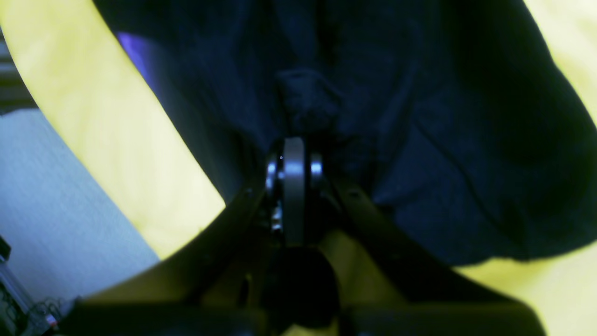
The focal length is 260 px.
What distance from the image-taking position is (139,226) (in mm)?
203

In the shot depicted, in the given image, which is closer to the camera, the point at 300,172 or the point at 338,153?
the point at 300,172

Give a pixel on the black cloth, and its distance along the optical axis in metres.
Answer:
[305, 100], 0.149 metres

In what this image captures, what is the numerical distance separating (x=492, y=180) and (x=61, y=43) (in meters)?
0.295

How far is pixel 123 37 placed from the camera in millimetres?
165

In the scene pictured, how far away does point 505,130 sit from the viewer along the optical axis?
147 mm

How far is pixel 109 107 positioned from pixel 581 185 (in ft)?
1.005

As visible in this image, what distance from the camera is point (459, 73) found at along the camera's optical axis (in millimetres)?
141

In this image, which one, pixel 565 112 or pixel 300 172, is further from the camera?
pixel 565 112

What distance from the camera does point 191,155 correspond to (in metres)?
0.181

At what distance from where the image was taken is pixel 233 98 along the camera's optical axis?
154 millimetres

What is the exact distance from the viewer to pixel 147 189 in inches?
7.61

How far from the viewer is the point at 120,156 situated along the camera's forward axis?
0.620ft

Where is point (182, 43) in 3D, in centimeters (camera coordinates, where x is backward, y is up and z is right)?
(-15.3, 7.5, -7.0)

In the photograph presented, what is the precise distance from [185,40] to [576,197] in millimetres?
250

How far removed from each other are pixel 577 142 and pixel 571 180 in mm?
23

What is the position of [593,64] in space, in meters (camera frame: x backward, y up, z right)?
(-0.141, 0.059, 0.166)
